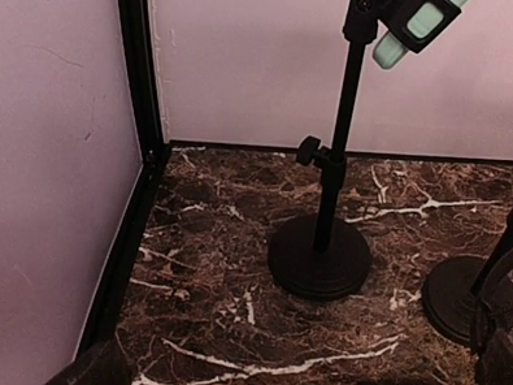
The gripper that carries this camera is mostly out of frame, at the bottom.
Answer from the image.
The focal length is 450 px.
Operator: Should the end effector go left or right so it's aligned with the stand at pixel (317, 254)?
Robot: right
Operator: How much farther forward along the approach axis is the stand at pixel (317, 254) than the fingertips (millimetres)?
Robot: around 309 millimeters
